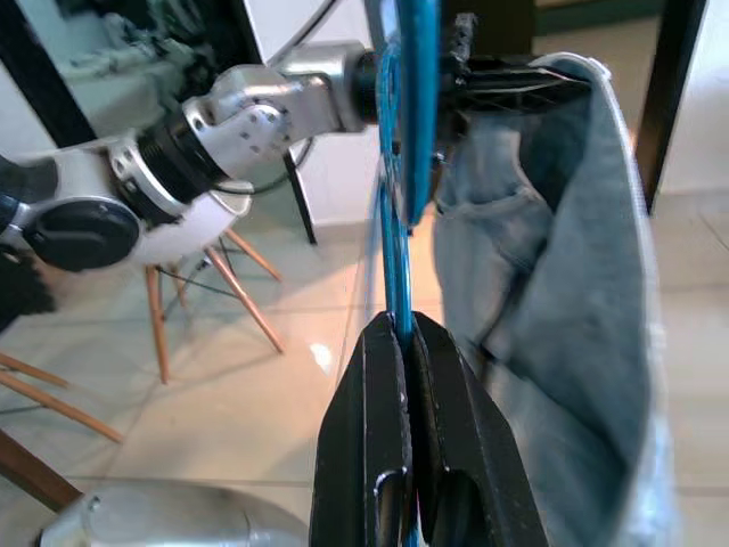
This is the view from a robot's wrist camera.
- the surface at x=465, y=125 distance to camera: 25.0 cm
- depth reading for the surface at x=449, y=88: 23.7 cm
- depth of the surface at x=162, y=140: 30.4 cm
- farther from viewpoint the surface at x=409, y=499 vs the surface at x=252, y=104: The surface at x=252, y=104
